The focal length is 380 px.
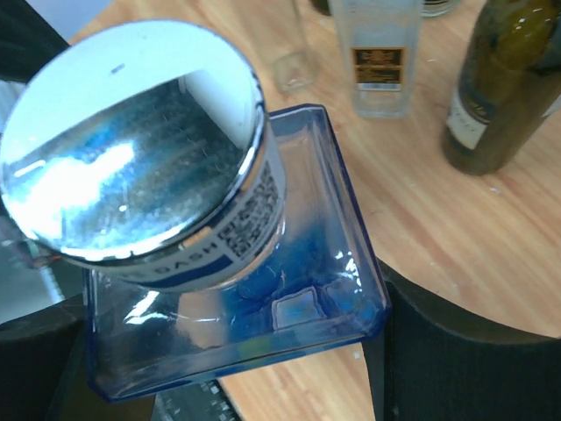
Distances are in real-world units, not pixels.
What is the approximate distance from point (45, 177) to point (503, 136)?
0.316 meters

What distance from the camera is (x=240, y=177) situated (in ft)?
0.182

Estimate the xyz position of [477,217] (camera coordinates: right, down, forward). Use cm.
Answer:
(19.9, 0.7, 37.9)

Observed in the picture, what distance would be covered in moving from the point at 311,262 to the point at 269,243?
0.61 inches

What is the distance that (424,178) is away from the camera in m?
0.401

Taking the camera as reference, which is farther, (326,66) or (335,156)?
(326,66)

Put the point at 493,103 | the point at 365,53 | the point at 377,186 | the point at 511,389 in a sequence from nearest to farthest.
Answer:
the point at 511,389 → the point at 493,103 → the point at 365,53 → the point at 377,186

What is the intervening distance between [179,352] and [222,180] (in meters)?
0.051

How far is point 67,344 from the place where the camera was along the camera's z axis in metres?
0.068

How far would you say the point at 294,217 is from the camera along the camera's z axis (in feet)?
0.312

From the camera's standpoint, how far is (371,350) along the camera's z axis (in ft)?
0.383

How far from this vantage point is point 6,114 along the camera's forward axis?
590 millimetres

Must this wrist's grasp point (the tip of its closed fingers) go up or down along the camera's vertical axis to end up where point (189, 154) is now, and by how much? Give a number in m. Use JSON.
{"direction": "up", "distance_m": 0.027}

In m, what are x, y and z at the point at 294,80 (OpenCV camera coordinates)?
(0.018, -0.160, 0.461)

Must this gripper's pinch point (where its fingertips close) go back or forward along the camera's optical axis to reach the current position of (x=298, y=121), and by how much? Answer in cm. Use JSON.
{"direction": "back", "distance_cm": 4.4}

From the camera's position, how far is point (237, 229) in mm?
62

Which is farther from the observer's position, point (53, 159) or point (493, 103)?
point (493, 103)

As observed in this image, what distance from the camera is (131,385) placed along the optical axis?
0.086 metres

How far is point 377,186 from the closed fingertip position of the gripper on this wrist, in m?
0.290

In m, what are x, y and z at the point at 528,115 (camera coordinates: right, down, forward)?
(0.169, -0.065, 0.254)

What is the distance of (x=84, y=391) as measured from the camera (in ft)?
0.251

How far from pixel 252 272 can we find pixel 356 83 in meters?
0.316

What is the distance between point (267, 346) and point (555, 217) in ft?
1.263

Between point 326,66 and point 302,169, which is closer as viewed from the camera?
point 302,169

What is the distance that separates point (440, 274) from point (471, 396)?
13.68 inches

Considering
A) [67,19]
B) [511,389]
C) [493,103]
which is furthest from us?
[67,19]

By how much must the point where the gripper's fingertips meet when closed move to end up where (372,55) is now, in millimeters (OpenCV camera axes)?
(82, -148, 164)
